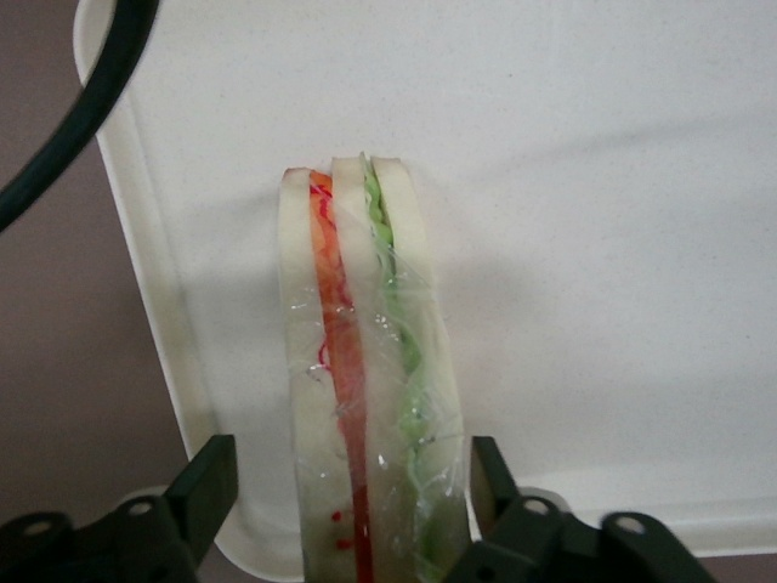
[INFO] sideways offset of the wrapped triangular sandwich at (364,401) from fingertips (mm; use signs: + is right): 4
